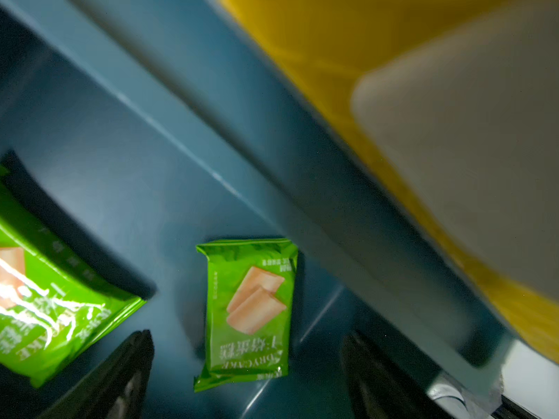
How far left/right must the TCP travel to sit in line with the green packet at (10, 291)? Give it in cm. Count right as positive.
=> -9.9
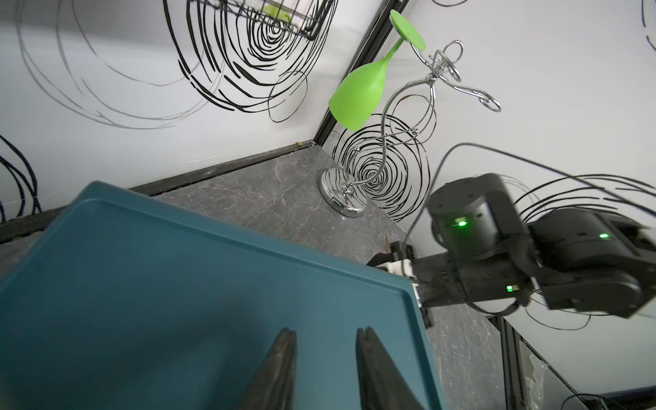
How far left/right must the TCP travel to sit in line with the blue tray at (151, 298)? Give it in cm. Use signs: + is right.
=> -6.9
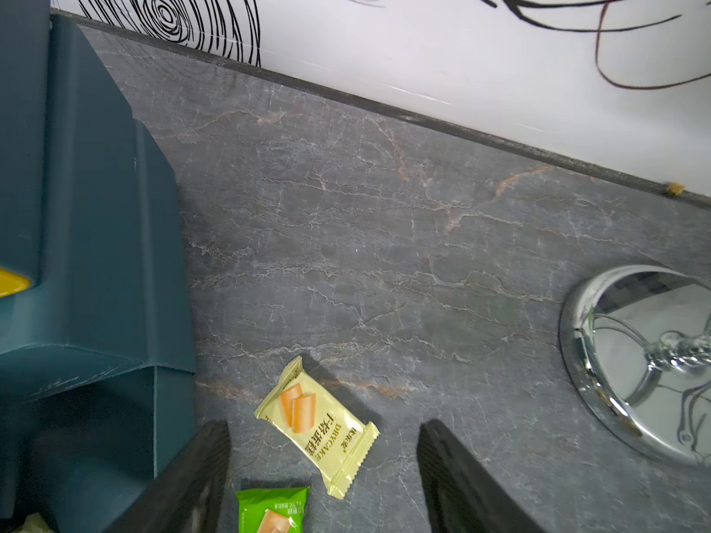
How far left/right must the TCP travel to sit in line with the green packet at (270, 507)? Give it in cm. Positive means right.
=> -3.8
